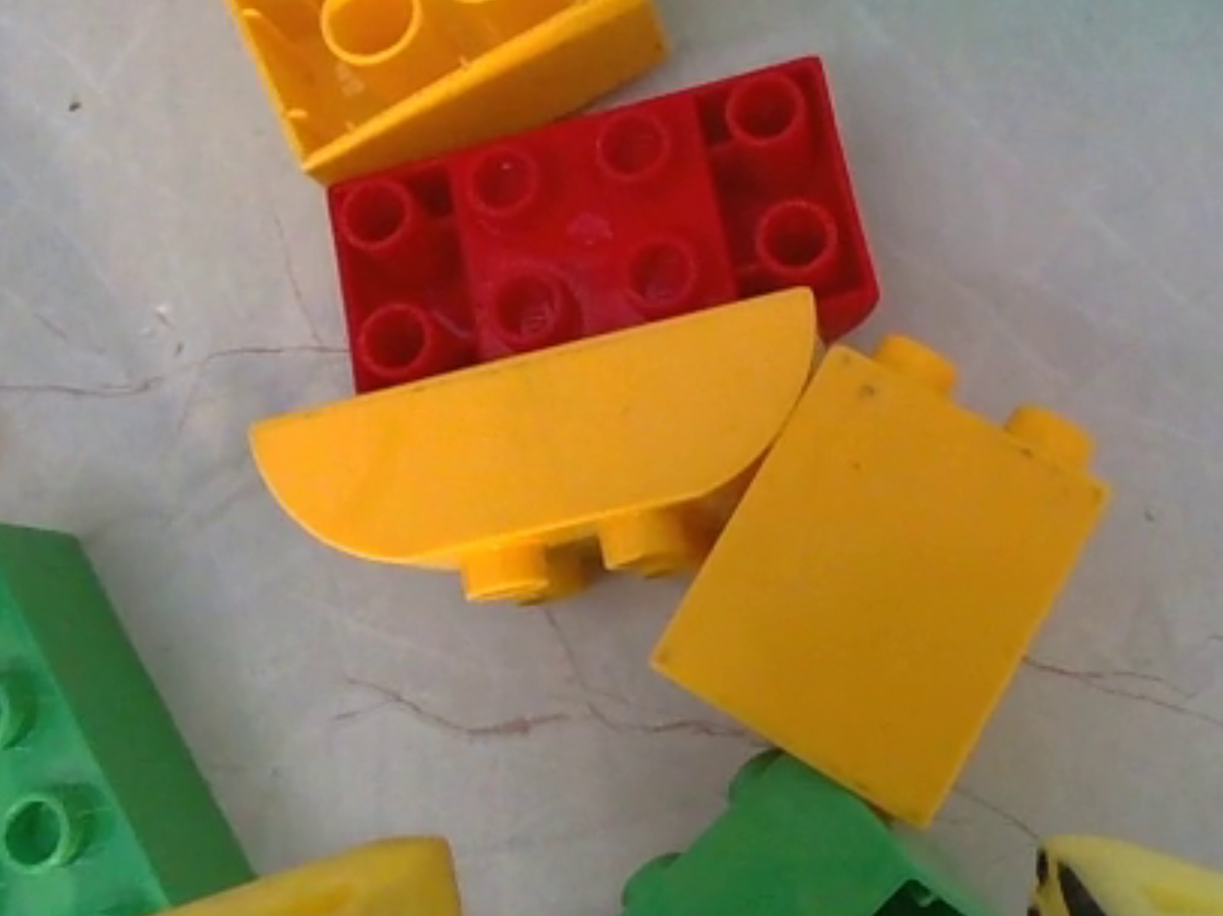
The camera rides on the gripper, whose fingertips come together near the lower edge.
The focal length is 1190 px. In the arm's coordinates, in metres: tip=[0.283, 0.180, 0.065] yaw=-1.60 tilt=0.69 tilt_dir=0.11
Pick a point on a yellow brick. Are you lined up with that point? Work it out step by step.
Yellow brick: pixel (869, 601)
Where the gripper would land if it went straight down: (768, 867)
Offset right in the image ≈ 0.010 m
Offset up in the image ≈ 0.025 m
Image right, in the arm's axes = (cos(yaw), sin(yaw)) = (cos(-1.60), sin(-1.60)) = (-0.029, -1.000)
Image up, in the arm's axes = (-sin(yaw), cos(yaw)) = (1.000, -0.029)
Move = offset right × image right + offset up × image up = 0.010 × (-0.029, -1.000) + 0.025 × (1.000, -0.029) = (0.025, -0.011) m
Goal = tip + move = (0.283, 0.180) + (0.025, -0.011) = (0.308, 0.169) m
Length of the move = √(0.025² + (-0.011)²) = 0.027 m
Lined up (within 0.02 m)? 0.027 ≥ 0.02, so no
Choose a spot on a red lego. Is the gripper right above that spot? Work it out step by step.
Red lego: pixel (688, 200)
Where the gripper would land if it went straight down: (768, 867)
Offset right in the image ≈ -0.009 m
Offset up in the image ≈ 0.074 m
Image right, in the arm's axes = (cos(yaw), sin(yaw)) = (cos(-1.60), sin(-1.60)) = (-0.029, -1.000)
Image up, in the arm's axes = (-sin(yaw), cos(yaw)) = (1.000, -0.029)
Move = offset right × image right + offset up × image up = -0.009 × (-0.029, -1.000) + 0.074 × (1.000, -0.029) = (0.074, 0.007) m
Goal = tip + move = (0.283, 0.180) + (0.074, 0.007) = (0.357, 0.187) m
Length of the move = √(0.074² + 0.007²) = 0.074 m
Lined up (within 0.02 m)? 0.074 ≥ 0.02, so no
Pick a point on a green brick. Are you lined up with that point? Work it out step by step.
Green brick: pixel (25, 803)
Where the gripper would land if it went straight down: (768, 867)
Offset right in the image ≈ -0.086 m
Offset up in the image ≈ 0.005 m
Image right, in the arm's axes = (cos(yaw), sin(yaw)) = (cos(-1.60), sin(-1.60)) = (-0.029, -1.000)
Image up, in the arm's axes = (-sin(yaw), cos(yaw)) = (1.000, -0.029)
Move = offset right × image right + offset up × image up = -0.086 × (-0.029, -1.000) + 0.005 × (1.000, -0.029) = (0.007, 0.086) m
Goal = tip + move = (0.283, 0.180) + (0.007, 0.086) = (0.290, 0.266) m
Length of the move = √(0.007² + 0.086²) = 0.086 m
Lined up (within 0.02 m)? 0.086 ≥ 0.02, so no
